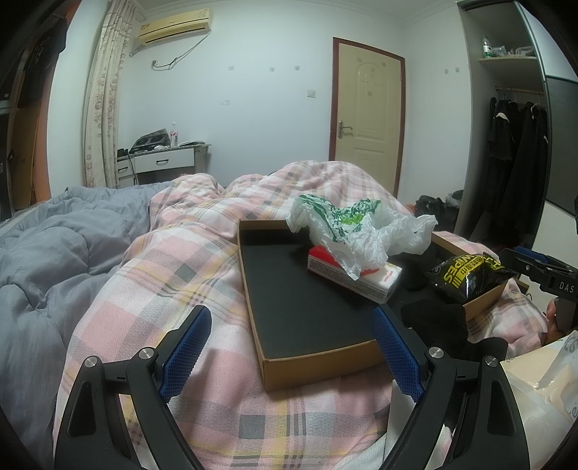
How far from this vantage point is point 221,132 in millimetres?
1862

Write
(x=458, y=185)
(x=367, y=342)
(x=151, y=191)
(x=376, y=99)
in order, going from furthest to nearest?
(x=376, y=99) > (x=458, y=185) > (x=151, y=191) > (x=367, y=342)

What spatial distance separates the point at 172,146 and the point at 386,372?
1.953m

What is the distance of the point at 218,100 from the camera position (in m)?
1.711

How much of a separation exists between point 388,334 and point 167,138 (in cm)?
211.9

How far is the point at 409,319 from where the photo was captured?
134mm

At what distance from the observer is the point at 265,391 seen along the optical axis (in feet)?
0.360

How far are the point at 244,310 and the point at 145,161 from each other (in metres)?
1.901

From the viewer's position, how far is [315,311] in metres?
0.187

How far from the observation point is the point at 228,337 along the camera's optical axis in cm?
12.7

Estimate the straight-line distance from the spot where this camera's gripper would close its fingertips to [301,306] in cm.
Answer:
6.5

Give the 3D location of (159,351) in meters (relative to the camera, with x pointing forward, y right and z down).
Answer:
(0.068, -0.051, 0.041)

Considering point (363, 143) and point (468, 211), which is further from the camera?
point (363, 143)

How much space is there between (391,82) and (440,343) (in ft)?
8.952

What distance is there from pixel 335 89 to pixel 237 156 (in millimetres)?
1210

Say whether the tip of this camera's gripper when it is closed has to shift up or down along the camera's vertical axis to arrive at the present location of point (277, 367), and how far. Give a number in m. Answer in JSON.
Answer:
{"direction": "down", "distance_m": 0.029}

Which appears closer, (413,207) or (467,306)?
(467,306)

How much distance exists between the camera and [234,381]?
0.331 feet

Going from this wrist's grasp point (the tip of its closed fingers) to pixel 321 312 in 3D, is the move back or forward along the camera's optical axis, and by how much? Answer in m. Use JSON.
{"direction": "forward", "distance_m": 0.056}

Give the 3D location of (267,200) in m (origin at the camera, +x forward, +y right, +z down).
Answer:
(0.423, -0.045, -0.087)

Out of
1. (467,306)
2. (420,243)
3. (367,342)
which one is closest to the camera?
(367,342)

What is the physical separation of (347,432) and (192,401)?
0.082 meters

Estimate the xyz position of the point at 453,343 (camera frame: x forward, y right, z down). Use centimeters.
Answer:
(11.0, 11.0, 6.7)

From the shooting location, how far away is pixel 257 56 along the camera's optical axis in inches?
61.27

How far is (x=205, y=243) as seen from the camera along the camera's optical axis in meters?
0.207

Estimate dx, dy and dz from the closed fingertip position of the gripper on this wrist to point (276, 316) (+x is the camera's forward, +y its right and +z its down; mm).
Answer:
(47, -11, 24)

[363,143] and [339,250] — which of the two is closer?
[339,250]
